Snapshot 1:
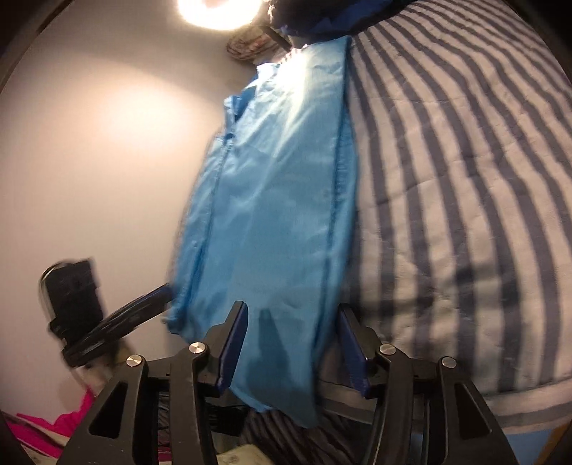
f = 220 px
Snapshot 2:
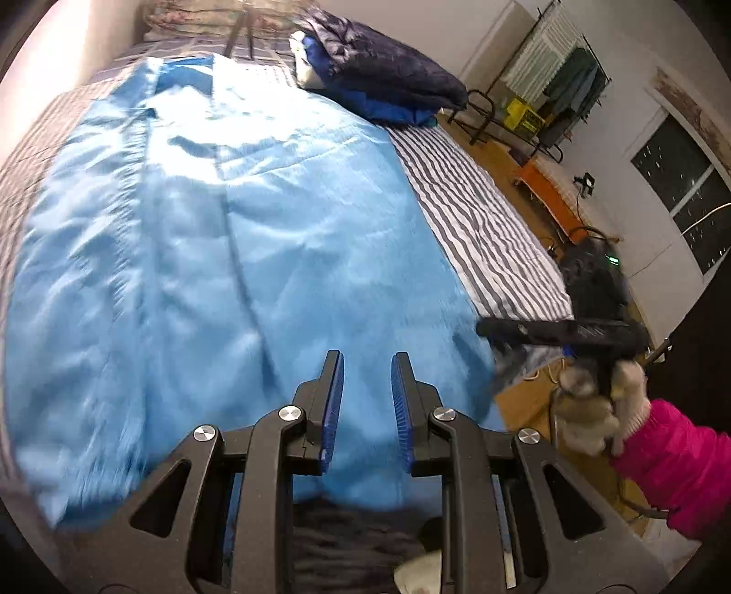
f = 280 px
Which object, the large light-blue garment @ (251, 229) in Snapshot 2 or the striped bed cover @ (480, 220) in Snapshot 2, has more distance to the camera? The striped bed cover
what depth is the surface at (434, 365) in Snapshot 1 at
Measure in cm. 6.7cm
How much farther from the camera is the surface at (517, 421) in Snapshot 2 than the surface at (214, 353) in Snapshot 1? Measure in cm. 54.9cm
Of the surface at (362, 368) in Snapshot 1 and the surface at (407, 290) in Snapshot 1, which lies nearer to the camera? The surface at (362, 368) in Snapshot 1
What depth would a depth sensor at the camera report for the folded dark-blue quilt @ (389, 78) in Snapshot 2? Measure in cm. 35.8cm
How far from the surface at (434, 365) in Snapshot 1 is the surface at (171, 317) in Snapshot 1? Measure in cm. 41.8cm
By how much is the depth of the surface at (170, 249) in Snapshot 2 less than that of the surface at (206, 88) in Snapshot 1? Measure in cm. 68.8cm
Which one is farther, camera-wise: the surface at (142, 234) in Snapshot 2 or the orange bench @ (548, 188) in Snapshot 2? The orange bench @ (548, 188) in Snapshot 2
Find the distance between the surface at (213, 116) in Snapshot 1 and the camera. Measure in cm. 87.7cm
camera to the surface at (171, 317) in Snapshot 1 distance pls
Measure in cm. 36.9cm
